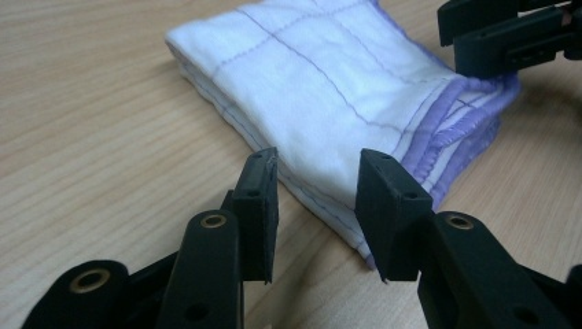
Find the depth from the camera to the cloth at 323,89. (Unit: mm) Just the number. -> 135
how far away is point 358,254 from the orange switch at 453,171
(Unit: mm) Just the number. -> Not found
